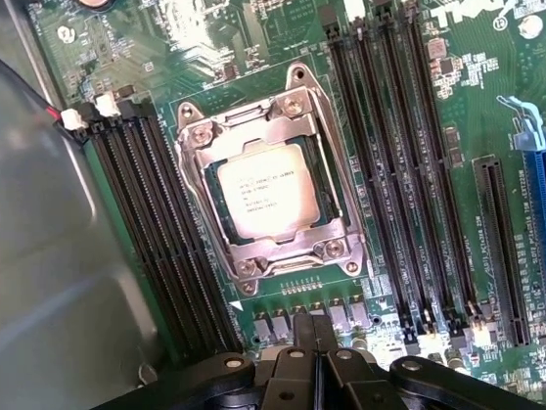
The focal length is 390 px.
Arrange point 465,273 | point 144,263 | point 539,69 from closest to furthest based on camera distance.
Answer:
point 539,69
point 465,273
point 144,263

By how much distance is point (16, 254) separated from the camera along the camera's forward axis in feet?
0.516

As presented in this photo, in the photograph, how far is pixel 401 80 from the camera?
0.163 meters

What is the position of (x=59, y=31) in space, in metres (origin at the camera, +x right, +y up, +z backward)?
(-0.104, 0.084, -0.191)

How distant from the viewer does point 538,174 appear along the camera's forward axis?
15.3 centimetres

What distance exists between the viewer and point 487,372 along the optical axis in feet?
0.622

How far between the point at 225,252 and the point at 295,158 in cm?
6.3

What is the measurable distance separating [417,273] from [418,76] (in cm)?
8.9

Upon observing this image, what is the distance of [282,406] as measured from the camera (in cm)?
7.9

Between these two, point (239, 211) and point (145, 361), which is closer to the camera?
point (239, 211)

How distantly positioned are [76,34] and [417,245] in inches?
7.58

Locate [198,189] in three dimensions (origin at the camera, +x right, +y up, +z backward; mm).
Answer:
(-38, 8, -197)

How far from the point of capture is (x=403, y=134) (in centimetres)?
16.8

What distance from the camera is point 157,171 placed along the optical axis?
19.8 centimetres

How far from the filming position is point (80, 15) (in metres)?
0.189

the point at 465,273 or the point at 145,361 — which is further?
the point at 145,361

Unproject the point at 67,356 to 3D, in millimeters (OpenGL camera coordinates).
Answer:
(-92, -67, -169)

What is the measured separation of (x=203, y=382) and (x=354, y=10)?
0.451 feet

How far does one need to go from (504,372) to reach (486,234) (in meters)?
0.076

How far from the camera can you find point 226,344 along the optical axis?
21.3cm

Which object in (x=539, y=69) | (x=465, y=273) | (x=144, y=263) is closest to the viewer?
(x=539, y=69)

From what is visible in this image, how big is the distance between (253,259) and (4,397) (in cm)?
11.4

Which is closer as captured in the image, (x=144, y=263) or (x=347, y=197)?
(x=347, y=197)
